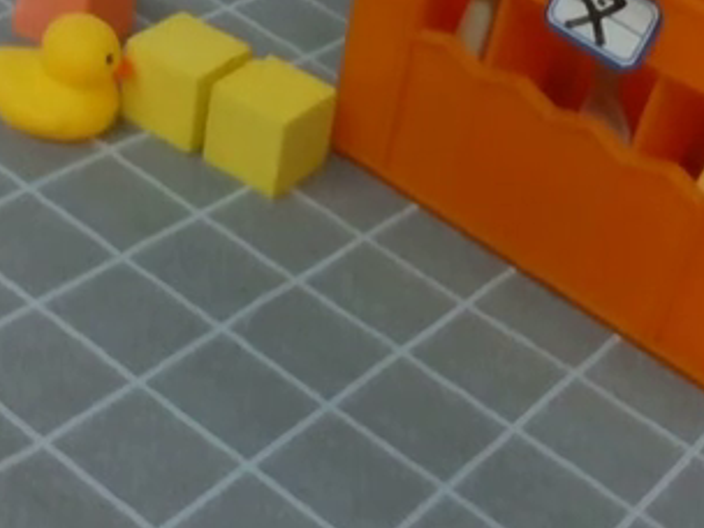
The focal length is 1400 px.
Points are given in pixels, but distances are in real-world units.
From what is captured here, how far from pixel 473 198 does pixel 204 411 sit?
134 millimetres

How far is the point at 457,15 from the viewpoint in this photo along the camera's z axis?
495mm

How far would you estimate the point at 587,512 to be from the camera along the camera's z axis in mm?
425

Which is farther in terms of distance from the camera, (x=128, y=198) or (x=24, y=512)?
(x=128, y=198)

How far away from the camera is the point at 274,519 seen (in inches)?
15.91

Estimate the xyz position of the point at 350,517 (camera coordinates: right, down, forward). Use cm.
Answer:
(0.0, 7.4, 40.9)

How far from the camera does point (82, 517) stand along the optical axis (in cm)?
39.5

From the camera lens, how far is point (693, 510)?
0.43m

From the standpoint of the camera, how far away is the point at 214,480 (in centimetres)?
41.2

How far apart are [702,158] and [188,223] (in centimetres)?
17.7

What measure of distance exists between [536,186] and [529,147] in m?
0.01

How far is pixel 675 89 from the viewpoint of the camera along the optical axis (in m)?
0.43

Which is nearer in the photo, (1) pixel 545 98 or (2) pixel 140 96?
(1) pixel 545 98

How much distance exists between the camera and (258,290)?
1.562 feet

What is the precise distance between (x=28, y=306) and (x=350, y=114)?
14.5 centimetres

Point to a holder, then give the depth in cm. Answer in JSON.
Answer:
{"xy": [545, 170], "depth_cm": 47.6}

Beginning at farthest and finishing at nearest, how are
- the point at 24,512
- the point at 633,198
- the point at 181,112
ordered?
the point at 181,112 > the point at 633,198 > the point at 24,512

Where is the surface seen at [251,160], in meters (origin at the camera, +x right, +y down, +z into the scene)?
(-0.038, -0.038, 0.526)
